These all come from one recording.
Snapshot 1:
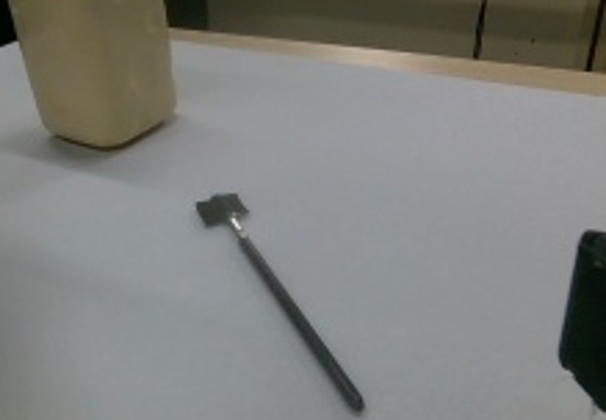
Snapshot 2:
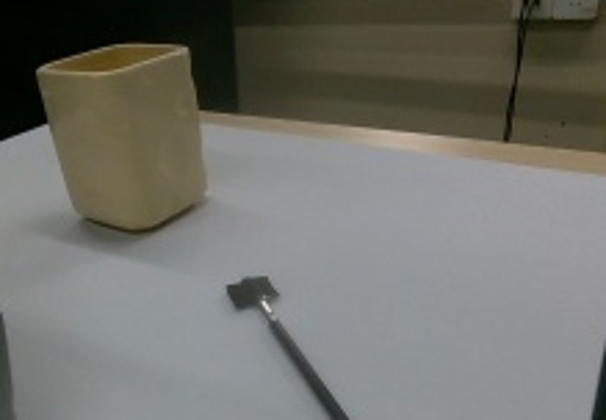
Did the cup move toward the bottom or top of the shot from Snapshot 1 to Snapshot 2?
bottom

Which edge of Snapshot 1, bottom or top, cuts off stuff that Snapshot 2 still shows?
top

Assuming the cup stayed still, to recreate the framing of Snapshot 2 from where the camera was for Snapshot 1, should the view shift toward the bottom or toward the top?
toward the top

